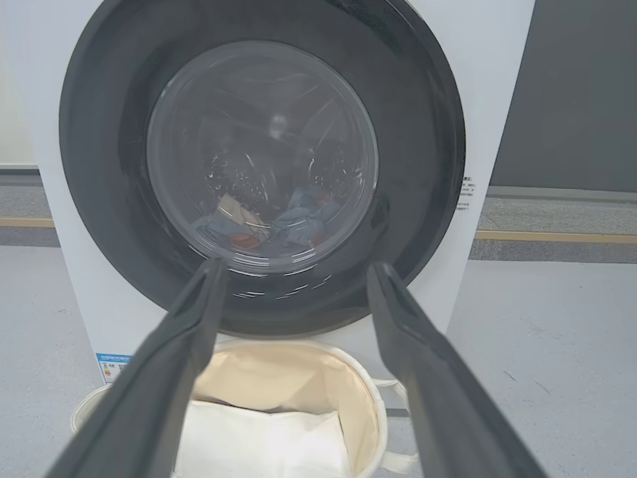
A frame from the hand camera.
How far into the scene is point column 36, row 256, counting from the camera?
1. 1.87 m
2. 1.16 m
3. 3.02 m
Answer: 2.
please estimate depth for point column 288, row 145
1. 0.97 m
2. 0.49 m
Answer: 2.
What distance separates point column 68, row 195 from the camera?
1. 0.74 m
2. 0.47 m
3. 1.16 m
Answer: 2.
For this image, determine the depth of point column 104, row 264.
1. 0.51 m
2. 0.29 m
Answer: 1.
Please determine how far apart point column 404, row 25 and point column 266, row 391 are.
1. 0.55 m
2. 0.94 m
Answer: 1.
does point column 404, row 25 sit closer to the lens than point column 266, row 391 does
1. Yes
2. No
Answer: 1.
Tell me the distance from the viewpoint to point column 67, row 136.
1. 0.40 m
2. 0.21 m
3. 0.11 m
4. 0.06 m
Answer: 1.
